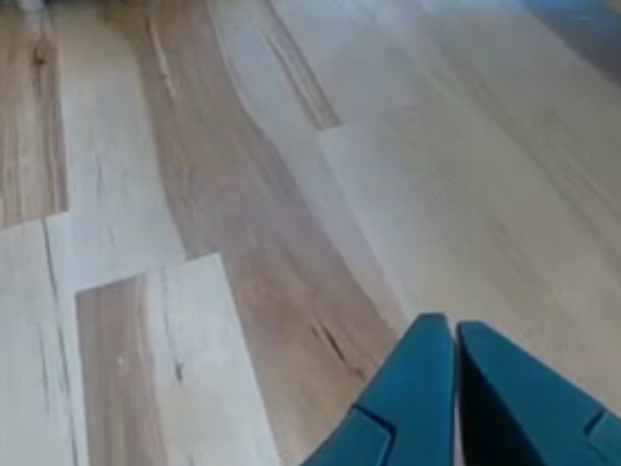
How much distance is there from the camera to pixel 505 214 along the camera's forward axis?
229mm

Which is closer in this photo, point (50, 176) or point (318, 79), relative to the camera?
point (50, 176)

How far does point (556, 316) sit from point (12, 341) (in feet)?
0.508

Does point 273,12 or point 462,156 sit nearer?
point 462,156

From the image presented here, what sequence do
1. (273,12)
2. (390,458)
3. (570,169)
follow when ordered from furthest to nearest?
(273,12) > (570,169) > (390,458)

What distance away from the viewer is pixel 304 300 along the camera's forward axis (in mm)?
215

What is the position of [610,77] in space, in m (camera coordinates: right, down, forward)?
(0.120, -0.062, 0.276)

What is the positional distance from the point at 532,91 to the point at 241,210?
0.123m

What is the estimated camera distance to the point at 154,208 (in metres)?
0.253

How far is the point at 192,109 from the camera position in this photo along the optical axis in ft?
0.963

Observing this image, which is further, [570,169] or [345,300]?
[570,169]

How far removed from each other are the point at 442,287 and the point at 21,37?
24.5cm

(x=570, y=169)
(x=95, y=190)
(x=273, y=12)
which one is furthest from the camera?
(x=273, y=12)

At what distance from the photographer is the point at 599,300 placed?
20.0 centimetres

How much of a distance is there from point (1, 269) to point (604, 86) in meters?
0.225

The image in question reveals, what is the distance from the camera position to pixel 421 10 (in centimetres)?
33.1

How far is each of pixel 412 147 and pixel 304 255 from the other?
6.2 centimetres

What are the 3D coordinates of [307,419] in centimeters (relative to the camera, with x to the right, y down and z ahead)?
(0.0, 4.7, 18.6)

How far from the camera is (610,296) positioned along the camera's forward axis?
201 millimetres

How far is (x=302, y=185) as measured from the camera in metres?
0.253

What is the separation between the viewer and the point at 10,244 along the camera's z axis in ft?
0.817

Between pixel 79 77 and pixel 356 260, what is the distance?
166 millimetres

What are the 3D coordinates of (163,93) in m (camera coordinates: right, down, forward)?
(-0.059, -0.057, 0.304)
